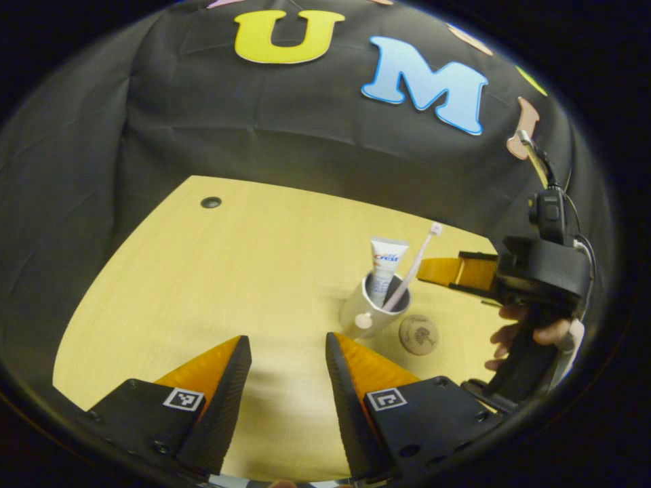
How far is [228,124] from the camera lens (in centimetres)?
54.3

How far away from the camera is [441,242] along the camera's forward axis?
67.4 centimetres

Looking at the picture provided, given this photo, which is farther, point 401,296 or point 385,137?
point 385,137

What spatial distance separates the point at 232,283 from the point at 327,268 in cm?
20.6

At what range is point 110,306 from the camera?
0.25 metres

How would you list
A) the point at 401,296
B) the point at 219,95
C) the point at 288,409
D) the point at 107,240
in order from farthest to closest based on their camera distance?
1. the point at 107,240
2. the point at 219,95
3. the point at 401,296
4. the point at 288,409

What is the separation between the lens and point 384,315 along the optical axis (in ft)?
0.98

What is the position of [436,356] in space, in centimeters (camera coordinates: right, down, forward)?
(24.3, 25.6, 35.2)

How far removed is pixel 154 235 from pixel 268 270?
1.035 ft

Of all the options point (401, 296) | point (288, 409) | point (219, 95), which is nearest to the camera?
point (288, 409)

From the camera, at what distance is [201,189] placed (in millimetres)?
616

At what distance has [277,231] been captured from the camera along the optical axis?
0.53 m

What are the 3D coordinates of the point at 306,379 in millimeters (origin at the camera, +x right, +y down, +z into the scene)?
(-20, 244, 280)

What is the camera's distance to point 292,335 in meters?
0.34

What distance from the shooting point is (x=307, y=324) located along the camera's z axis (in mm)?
362

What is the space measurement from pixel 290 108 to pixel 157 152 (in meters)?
0.55

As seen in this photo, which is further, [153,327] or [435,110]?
[435,110]

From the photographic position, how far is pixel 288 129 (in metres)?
0.57

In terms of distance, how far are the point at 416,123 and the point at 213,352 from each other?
731 mm

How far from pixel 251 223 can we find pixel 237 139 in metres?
0.34

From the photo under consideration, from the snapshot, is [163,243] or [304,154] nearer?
[163,243]

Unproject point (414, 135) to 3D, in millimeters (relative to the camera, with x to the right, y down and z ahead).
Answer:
(289, -371, 551)

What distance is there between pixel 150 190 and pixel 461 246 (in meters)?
1.28
